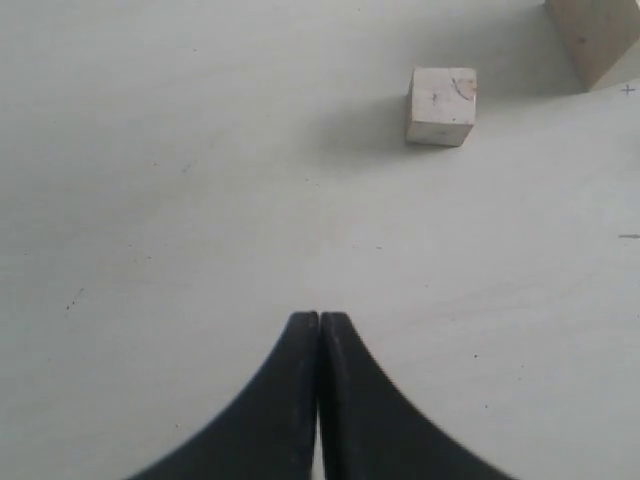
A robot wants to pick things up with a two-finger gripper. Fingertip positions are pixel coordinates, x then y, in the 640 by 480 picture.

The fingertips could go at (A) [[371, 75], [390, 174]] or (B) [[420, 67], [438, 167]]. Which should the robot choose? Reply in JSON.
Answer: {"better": "B", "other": "slips"}

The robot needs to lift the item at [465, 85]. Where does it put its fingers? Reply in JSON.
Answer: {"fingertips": [[391, 114], [482, 118]]}

